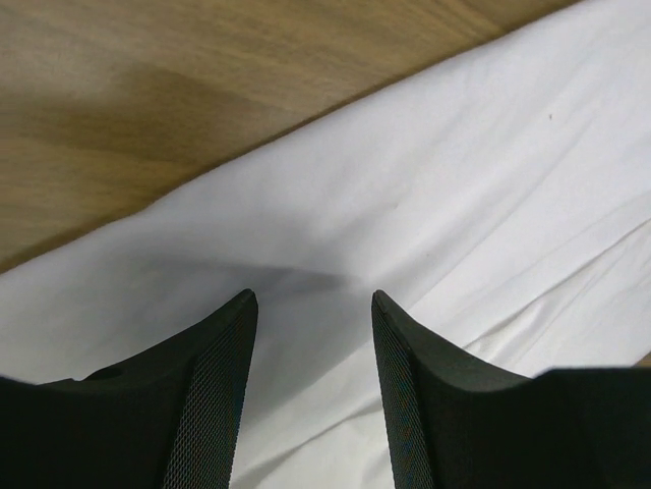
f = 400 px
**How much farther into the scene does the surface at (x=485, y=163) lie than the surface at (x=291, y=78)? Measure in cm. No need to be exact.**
4

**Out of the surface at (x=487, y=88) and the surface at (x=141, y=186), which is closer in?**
surface at (x=141, y=186)

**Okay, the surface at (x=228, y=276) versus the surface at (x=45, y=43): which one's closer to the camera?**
surface at (x=45, y=43)

